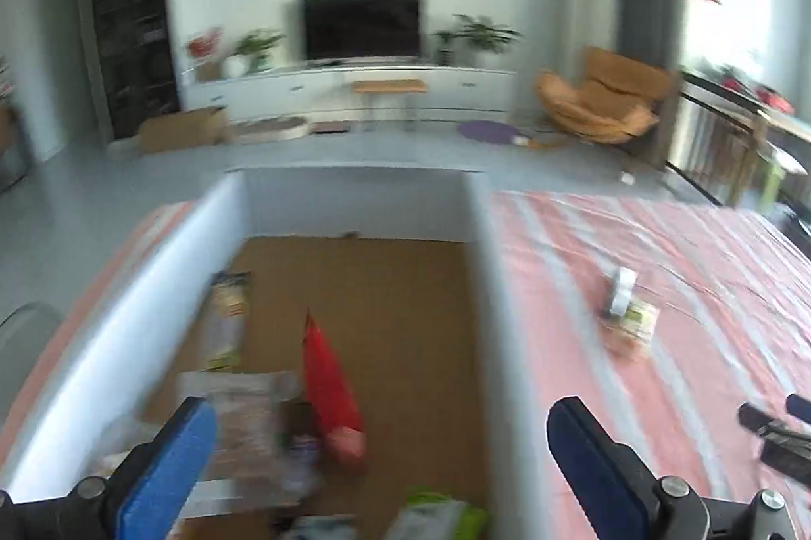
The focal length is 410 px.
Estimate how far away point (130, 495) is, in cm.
6.1
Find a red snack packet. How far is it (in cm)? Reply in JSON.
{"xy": [339, 419], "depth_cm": 24.7}
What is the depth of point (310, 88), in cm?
249.0
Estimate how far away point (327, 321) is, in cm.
37.3
